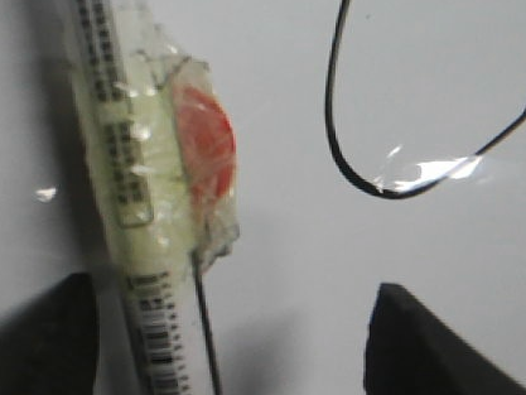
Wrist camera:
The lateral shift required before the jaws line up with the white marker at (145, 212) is 1.5 cm to the left.
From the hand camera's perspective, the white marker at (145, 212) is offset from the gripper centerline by 2.4 cm up.
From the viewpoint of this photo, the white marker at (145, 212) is 10.7 cm away.
